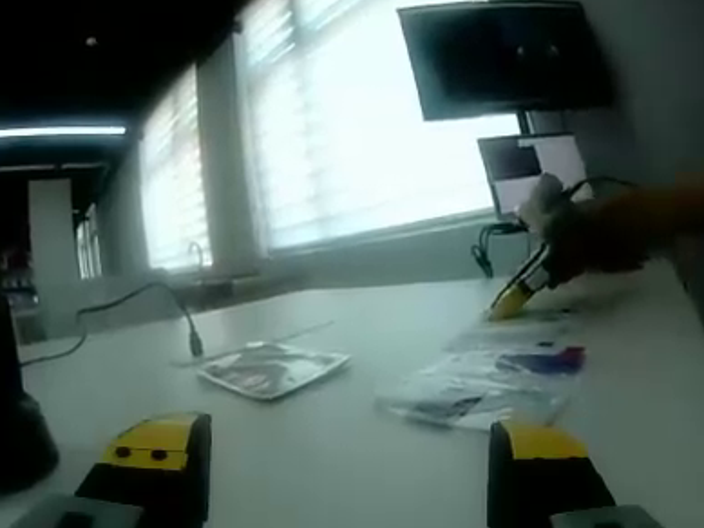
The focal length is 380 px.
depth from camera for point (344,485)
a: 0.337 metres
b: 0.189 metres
b: 0.189 metres
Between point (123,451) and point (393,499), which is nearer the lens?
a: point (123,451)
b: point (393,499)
a: point (123,451)
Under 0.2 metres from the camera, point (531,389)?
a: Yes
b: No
b: No
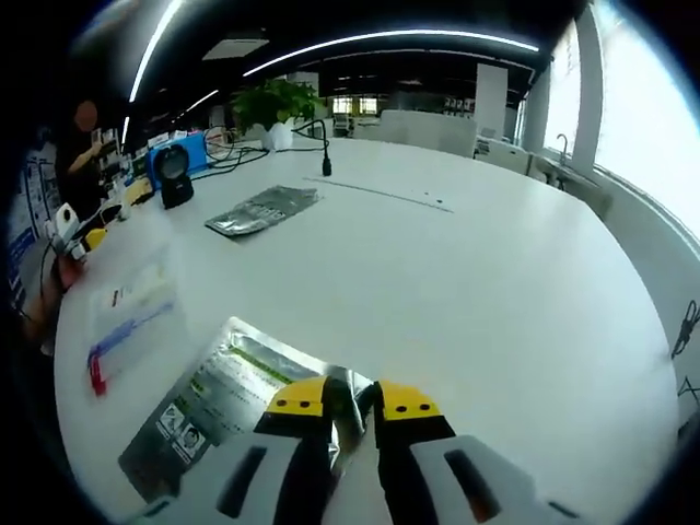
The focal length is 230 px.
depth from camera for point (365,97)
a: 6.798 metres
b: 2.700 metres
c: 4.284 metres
c: 4.284 metres
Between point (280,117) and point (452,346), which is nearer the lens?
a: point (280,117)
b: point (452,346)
b: point (452,346)
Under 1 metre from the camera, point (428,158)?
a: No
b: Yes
b: Yes
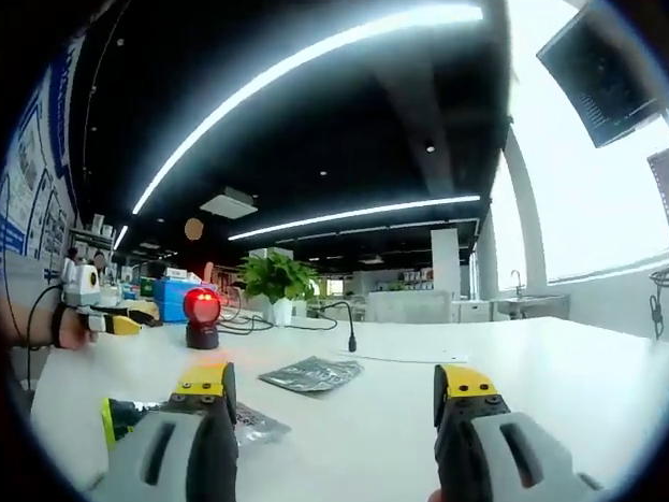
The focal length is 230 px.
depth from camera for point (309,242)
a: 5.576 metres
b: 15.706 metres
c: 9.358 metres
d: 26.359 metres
a: 5.576 metres
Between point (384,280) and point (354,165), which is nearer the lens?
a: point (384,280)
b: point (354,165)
b: point (354,165)
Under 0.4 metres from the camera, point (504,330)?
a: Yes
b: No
b: No
